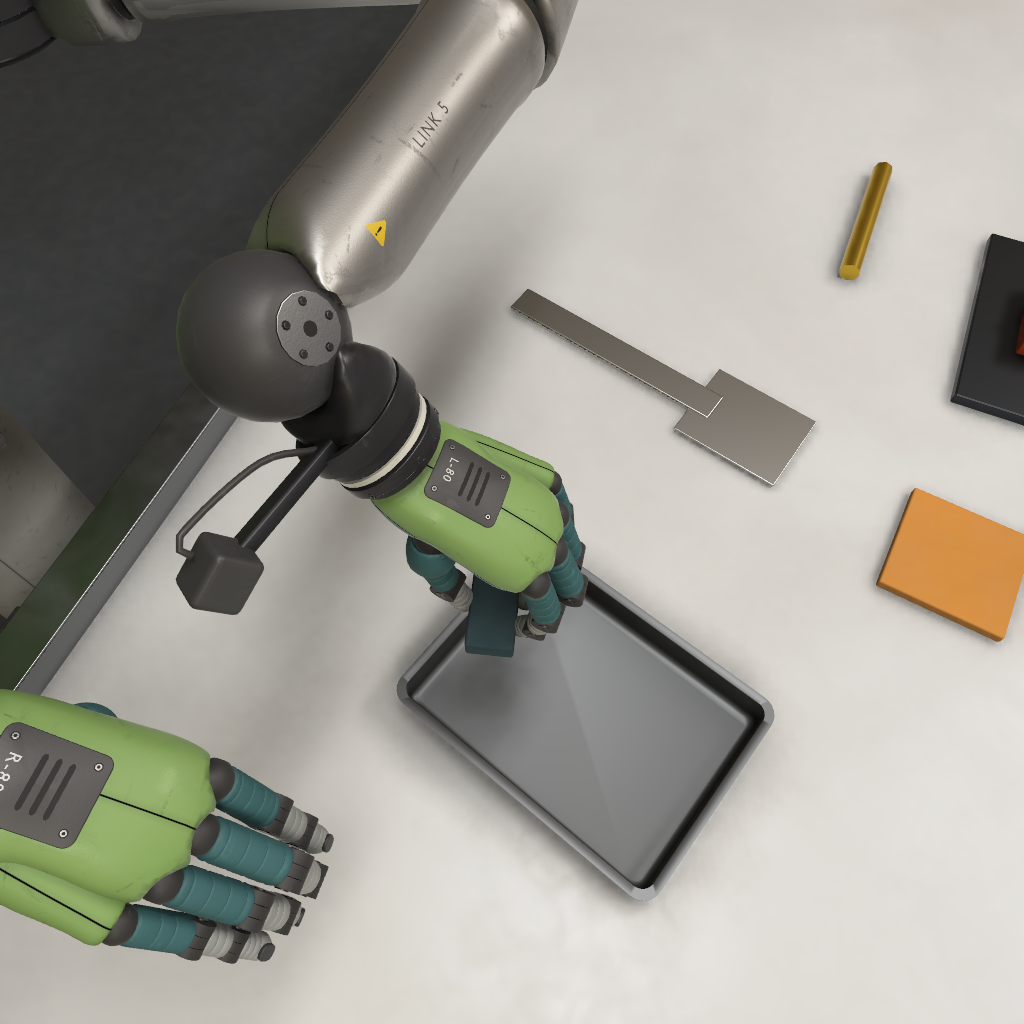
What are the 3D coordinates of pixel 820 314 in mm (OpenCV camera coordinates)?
(299, -191, 818)

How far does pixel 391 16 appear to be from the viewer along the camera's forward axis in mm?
2531

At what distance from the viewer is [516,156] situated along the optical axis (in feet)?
3.027

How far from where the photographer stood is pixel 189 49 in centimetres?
245.3

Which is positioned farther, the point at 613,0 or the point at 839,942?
the point at 613,0

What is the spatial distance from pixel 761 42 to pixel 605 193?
1.081 feet

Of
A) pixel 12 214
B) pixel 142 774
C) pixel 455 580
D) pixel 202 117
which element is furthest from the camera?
pixel 202 117

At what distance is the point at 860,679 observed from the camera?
0.646 metres

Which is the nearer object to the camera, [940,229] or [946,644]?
[946,644]

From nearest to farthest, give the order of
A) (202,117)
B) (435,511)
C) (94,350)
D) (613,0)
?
1. (435,511)
2. (613,0)
3. (94,350)
4. (202,117)

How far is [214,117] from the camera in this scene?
2.312m

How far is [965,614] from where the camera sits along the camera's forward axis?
26.02 inches

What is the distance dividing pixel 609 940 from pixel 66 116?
256.8 centimetres

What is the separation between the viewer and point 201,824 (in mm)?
331

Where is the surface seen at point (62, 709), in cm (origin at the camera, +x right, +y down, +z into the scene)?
(-17.1, 7.5, 32.1)

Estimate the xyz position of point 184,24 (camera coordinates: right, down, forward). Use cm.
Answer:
(-97.4, -145.0, 251.0)

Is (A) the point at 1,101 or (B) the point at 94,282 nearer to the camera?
(B) the point at 94,282

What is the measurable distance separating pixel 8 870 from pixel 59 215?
2251 mm

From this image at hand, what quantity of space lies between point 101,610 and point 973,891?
67.4cm

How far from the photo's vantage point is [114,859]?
12.18 inches

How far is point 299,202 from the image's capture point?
0.358 meters

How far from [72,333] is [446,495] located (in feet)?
6.149

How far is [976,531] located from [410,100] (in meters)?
0.567
